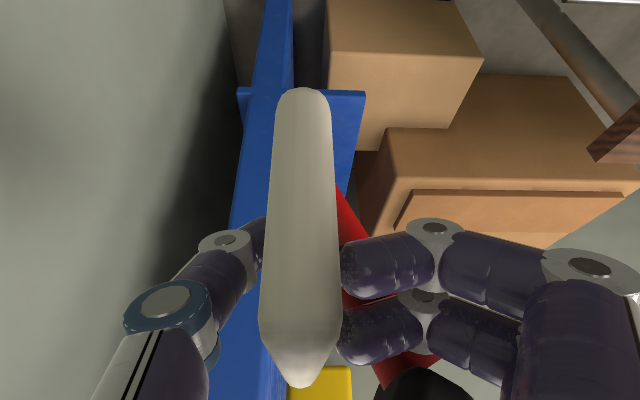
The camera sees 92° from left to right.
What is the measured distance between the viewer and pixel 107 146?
1.476 ft

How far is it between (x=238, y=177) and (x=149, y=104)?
0.701ft

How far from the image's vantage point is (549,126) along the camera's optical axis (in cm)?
114.4

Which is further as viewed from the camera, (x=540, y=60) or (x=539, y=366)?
(x=540, y=60)

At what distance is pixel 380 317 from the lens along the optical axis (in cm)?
9.0

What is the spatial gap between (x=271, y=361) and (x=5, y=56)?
0.480 meters

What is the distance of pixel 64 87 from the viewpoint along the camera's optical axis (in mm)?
368

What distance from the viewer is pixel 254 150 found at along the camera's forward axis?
0.604m

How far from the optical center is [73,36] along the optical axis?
15.01 inches

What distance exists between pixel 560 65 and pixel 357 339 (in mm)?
1682

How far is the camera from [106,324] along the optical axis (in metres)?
0.453

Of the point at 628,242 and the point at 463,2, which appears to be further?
the point at 628,242

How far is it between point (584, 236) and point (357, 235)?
2.074 meters

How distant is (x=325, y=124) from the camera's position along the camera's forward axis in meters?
0.090

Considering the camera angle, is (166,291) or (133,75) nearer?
(166,291)

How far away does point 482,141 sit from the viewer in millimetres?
1081

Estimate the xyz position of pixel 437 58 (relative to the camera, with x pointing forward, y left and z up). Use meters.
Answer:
(0.883, -0.336, 0.404)

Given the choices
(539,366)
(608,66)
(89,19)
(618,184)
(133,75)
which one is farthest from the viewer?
(618,184)

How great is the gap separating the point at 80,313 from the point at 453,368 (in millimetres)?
1334

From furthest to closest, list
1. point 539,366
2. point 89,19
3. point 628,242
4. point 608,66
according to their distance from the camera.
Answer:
point 628,242, point 608,66, point 89,19, point 539,366

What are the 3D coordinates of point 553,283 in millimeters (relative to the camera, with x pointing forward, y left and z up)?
(64, -49, -17)

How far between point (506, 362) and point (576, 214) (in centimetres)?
136.7

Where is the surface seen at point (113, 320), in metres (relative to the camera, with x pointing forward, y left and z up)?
(0.469, 0.314, -0.183)
